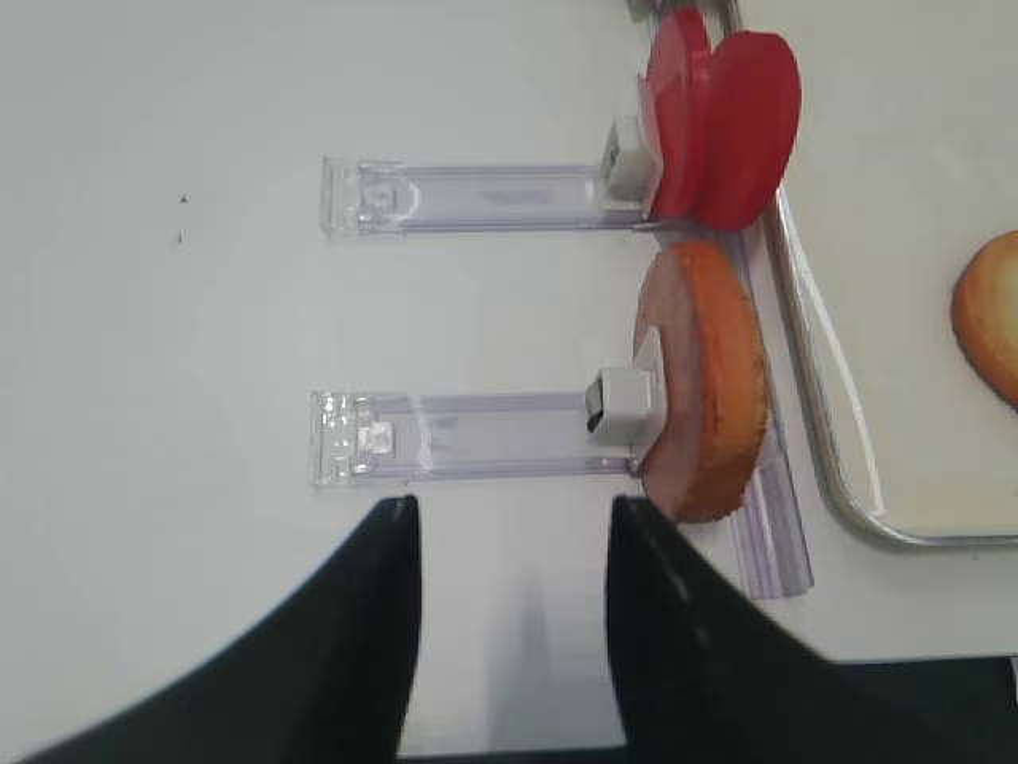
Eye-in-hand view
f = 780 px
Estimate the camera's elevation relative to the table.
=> 30.0 centimetres
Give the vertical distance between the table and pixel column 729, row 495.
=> 6.9 centimetres
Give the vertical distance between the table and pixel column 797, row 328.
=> 0.0 centimetres
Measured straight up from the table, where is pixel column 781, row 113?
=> 7.8 centimetres
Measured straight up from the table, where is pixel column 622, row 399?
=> 4.4 centimetres
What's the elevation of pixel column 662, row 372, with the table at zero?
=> 6.0 centimetres
